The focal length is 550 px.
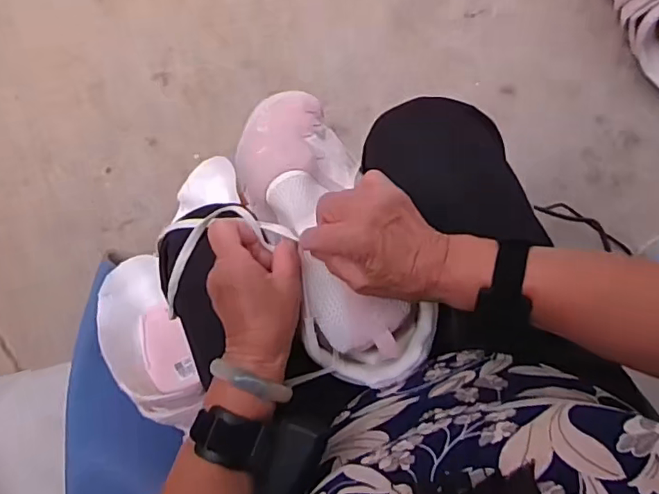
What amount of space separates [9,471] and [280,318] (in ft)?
2.774

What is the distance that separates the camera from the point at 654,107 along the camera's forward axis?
847 millimetres

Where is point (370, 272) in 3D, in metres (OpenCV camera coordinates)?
(0.030, 0.018, 0.399)

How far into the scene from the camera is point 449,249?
0.405 m

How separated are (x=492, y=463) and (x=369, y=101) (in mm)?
688

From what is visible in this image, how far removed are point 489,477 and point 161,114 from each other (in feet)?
2.785

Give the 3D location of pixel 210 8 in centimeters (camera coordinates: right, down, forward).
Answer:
(-20.9, -41.9, 97.5)

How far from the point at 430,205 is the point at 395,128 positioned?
0.275 feet

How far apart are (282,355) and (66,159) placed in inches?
29.44

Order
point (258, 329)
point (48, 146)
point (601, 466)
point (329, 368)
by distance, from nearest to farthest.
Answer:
point (601, 466), point (258, 329), point (329, 368), point (48, 146)

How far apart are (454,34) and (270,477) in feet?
2.524

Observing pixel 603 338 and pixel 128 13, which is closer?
pixel 603 338

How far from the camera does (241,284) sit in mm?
417

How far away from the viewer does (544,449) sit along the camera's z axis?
1.039 feet

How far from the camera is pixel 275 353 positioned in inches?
16.44

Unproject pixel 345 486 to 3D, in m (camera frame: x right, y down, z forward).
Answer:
(0.010, 0.153, 0.353)

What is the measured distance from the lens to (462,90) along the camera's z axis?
0.906 meters

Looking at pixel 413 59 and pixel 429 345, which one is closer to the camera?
pixel 429 345

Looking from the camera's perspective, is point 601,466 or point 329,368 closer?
point 601,466

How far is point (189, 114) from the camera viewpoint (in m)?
0.975

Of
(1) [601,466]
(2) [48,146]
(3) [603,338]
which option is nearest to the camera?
(1) [601,466]

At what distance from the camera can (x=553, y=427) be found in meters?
0.329

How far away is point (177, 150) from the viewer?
97.5cm
